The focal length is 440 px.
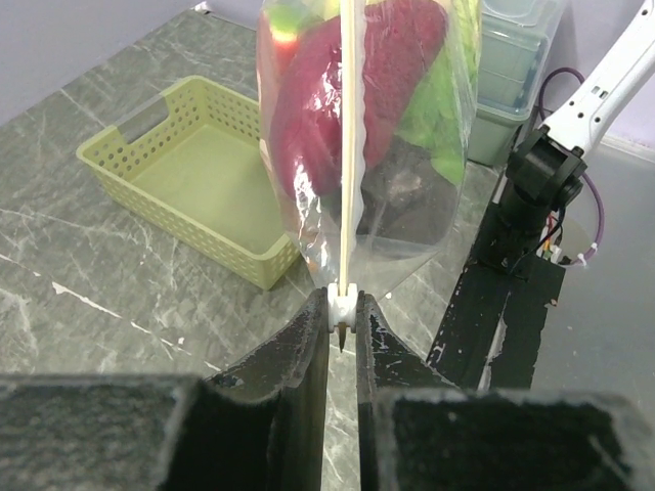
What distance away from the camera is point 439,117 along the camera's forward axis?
19.5 centimetres

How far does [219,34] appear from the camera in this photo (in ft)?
2.88

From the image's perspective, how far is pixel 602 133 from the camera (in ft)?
1.55

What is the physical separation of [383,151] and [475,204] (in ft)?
1.66

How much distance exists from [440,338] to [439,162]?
0.35 m

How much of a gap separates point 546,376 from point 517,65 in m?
0.39

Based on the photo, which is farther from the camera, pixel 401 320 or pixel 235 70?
pixel 235 70

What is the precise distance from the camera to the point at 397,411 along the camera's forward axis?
3.2 centimetres

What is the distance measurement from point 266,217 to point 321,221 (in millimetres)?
457

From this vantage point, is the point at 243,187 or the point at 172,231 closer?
the point at 172,231

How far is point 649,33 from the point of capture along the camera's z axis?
0.43 metres

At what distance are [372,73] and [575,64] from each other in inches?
27.82

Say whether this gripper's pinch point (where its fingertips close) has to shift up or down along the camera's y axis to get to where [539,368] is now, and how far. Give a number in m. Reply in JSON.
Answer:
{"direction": "down", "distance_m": 0.124}

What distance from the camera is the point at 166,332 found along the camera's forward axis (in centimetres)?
50.9

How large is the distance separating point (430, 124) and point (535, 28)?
1.512 feet

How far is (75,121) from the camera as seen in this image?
0.71 m

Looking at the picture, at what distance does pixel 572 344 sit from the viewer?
50.6 centimetres

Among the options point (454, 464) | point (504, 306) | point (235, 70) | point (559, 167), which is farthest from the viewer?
point (235, 70)

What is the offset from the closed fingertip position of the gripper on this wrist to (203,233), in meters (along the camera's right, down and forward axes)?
(-0.144, -0.031, 0.355)

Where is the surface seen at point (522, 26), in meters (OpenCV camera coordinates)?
(0.244, -0.276, 0.533)

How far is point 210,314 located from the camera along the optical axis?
1.719 feet

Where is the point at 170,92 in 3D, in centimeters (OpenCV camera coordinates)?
(-21.7, -21.3, 63.3)

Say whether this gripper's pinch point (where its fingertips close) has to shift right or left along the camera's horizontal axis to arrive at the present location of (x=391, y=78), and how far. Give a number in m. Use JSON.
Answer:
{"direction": "right", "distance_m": 0.019}

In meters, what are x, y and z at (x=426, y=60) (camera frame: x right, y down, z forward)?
(0.042, -0.079, 0.186)

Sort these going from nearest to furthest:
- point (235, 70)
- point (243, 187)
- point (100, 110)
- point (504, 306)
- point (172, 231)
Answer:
point (504, 306) → point (172, 231) → point (243, 187) → point (100, 110) → point (235, 70)

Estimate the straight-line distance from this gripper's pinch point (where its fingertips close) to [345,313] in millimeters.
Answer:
16

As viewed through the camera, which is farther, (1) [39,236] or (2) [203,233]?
(1) [39,236]
